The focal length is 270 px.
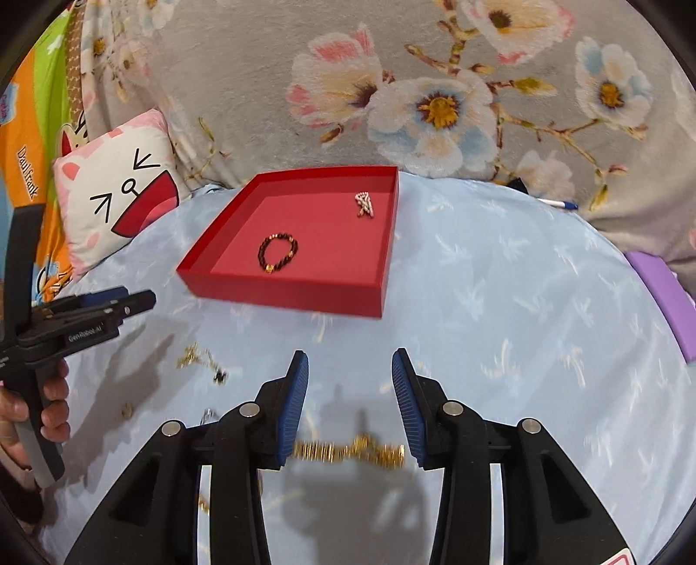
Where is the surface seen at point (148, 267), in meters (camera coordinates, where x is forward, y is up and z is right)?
(0.373, 0.043, -0.351)

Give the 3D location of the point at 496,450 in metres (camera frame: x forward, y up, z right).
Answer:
(0.063, -0.048, 0.045)

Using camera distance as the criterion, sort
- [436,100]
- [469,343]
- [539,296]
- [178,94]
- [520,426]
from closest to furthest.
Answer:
1. [520,426]
2. [469,343]
3. [539,296]
4. [436,100]
5. [178,94]

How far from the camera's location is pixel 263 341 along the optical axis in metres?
0.250

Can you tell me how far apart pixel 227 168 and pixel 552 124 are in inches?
26.29

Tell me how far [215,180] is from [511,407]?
72.3 cm

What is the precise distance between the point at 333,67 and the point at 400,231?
29.7 centimetres

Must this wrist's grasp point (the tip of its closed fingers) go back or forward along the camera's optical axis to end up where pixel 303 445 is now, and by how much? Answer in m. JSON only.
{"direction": "forward", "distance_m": 0.045}

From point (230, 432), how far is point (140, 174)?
2.128 ft

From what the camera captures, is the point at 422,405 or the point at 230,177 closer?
the point at 422,405

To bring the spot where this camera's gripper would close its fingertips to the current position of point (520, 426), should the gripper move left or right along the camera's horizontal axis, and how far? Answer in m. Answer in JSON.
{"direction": "right", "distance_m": 0.055}

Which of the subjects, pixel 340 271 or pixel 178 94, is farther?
pixel 178 94

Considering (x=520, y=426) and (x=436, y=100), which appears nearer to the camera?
(x=520, y=426)

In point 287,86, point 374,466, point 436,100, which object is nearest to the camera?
point 374,466

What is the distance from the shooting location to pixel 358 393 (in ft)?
0.670

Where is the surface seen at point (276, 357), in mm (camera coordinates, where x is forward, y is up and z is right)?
(235, -60, -67)

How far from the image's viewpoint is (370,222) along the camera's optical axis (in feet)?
1.183

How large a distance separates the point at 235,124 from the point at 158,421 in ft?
1.767

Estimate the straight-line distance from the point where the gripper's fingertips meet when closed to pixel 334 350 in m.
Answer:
0.110

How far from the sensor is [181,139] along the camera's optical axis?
503mm

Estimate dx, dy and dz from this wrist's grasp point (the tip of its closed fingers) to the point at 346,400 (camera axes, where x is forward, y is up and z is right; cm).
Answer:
(7.1, -4.9, -0.3)

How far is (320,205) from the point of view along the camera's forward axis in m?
0.407

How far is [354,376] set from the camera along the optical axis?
0.217 metres

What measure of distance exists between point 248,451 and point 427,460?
5.0 cm

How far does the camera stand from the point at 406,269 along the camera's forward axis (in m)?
0.301

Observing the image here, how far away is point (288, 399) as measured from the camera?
8.4cm

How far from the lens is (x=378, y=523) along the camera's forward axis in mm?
127
